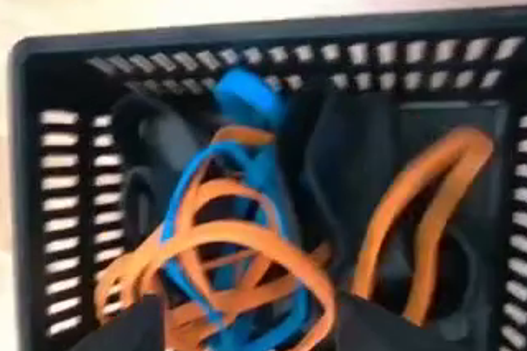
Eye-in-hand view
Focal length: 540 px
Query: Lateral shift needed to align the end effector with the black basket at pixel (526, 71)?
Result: For the black basket at pixel (526, 71): 71 mm right.
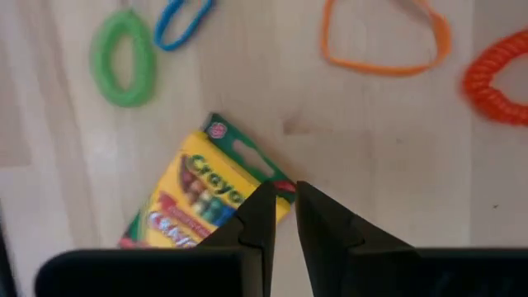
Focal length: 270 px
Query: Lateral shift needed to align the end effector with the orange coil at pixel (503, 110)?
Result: For the orange coil at pixel (503, 110): 102 mm right.
